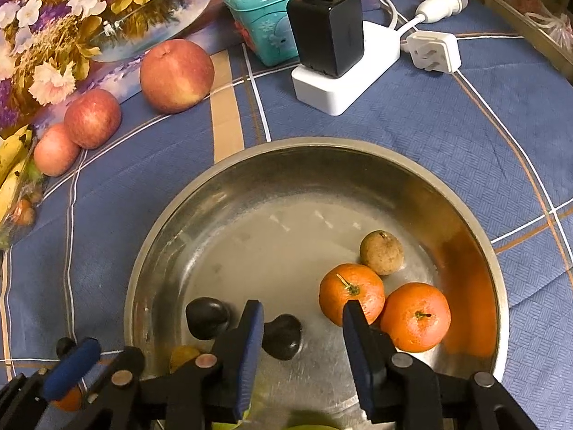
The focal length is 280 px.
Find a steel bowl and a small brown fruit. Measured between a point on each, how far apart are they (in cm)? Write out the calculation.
Steel bowl: pixel (282, 212), depth ≈ 19.1 cm
Small brown fruit: pixel (382, 250), depth ≈ 15.1 cm
Gap in the image plane ≈ 6.2 cm
Depth gap = 19.1 - 15.1 = 4.0 cm
Distance = √(gap in the image plane² + depth gap²) = √(6.2² + 4.0²) = 7.4 cm
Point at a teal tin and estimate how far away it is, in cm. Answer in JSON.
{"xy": [257, 2], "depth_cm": 17.7}
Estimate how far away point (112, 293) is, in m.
0.197
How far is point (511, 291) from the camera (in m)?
0.146
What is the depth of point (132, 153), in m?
0.244
